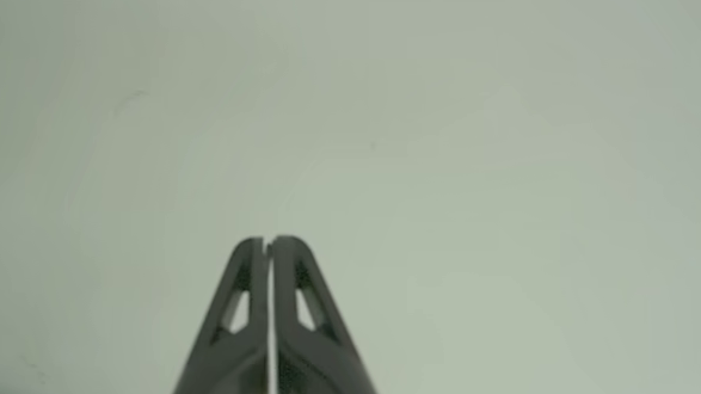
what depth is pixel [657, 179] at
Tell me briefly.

From the viewpoint of this photo, pixel [657, 179] is 67.0 centimeters away.

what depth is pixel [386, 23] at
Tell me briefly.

From the viewpoint of this photo, pixel [386, 23] is 55.3 centimeters away.

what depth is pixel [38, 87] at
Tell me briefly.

From the viewpoint of this photo, pixel [38, 87] is 53.2 centimeters away.

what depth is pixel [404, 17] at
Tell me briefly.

From the viewpoint of this photo, pixel [404, 17] is 55.4 centimeters away.

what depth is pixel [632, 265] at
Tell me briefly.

From the viewpoint of this photo, pixel [632, 265] is 72.1 centimeters away.

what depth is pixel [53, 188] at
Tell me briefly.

From the viewpoint of this photo, pixel [53, 188] is 58.3 centimeters away.

